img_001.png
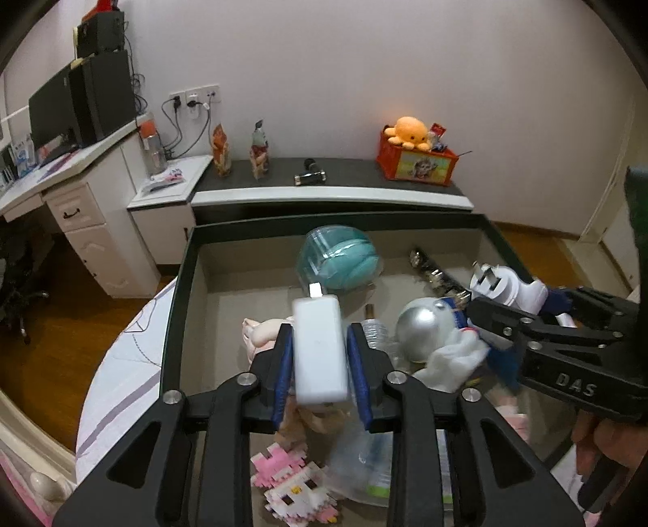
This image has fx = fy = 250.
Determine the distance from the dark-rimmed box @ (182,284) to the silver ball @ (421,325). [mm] 156 mm
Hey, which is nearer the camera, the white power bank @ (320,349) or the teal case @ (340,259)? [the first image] The white power bank
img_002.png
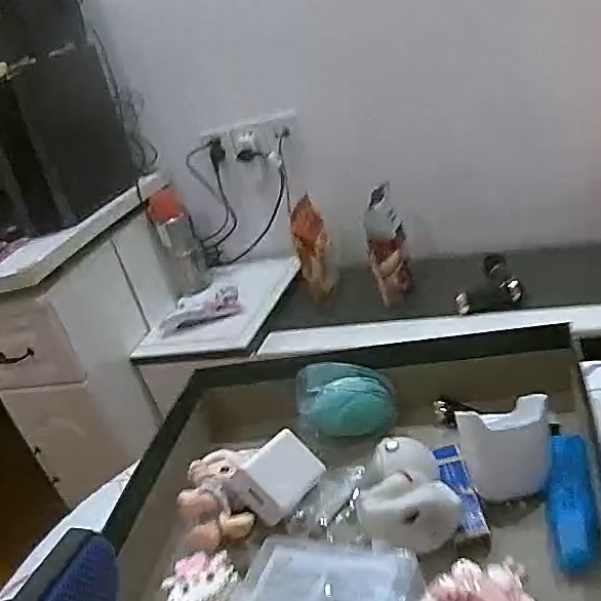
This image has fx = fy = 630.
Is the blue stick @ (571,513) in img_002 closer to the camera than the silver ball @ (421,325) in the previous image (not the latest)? Nope
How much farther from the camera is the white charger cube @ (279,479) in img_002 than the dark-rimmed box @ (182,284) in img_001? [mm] 230 mm
